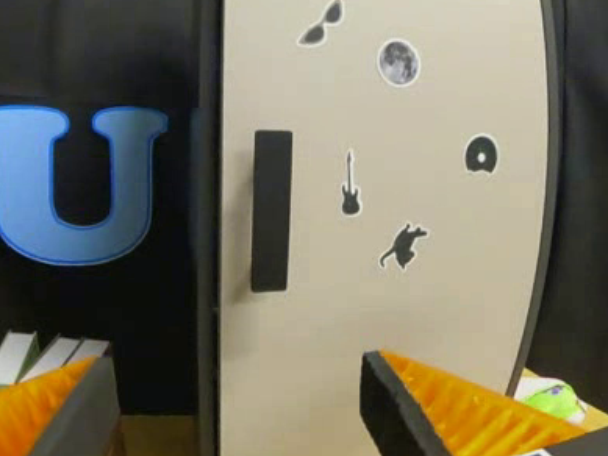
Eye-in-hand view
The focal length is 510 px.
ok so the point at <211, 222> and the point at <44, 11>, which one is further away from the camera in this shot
The point at <44, 11>

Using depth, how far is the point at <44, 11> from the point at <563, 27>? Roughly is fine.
116 centimeters

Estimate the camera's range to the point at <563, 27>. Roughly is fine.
103 centimeters

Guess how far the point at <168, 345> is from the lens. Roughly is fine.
85 centimeters

